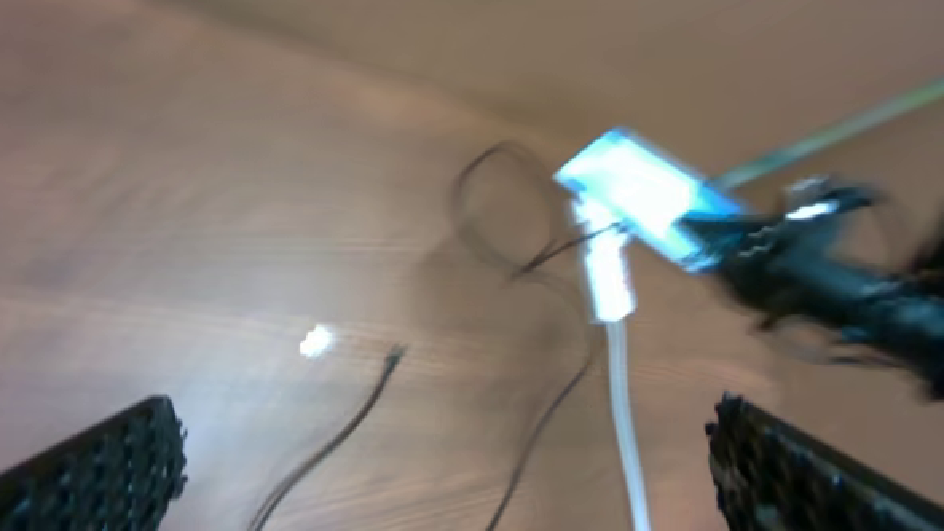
How far does the TCP still need to travel forward to reach the level of the phone at (619,173)?
Answer: ~39.1 cm
For the next grasp on the phone at (619,173), shift left or shift right?
Answer: right
